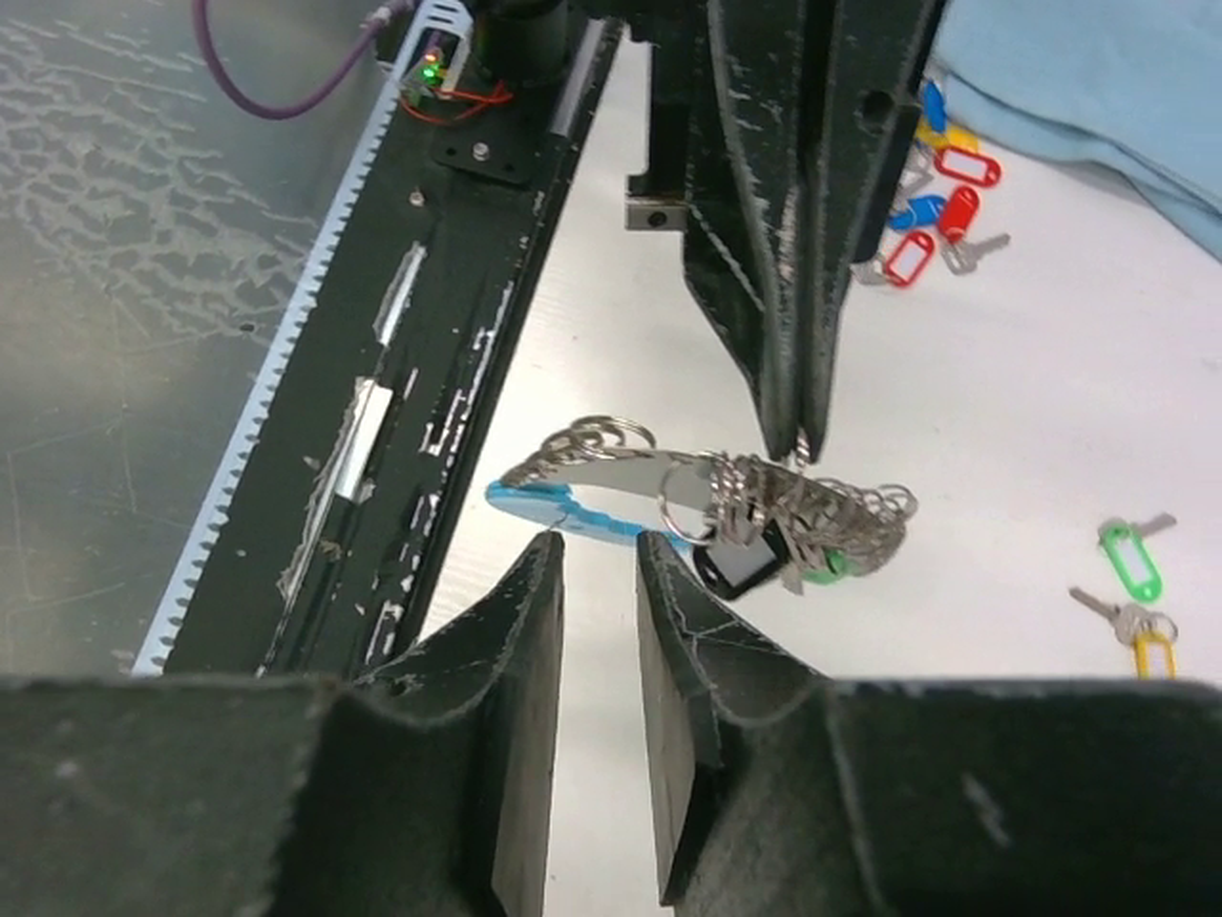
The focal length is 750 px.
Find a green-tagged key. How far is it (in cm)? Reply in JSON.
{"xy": [1121, 539], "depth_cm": 45.5}
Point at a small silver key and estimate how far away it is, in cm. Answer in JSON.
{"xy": [961, 256], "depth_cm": 50.2}
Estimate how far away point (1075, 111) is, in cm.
51.1
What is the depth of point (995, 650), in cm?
43.4
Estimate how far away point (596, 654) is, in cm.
41.8
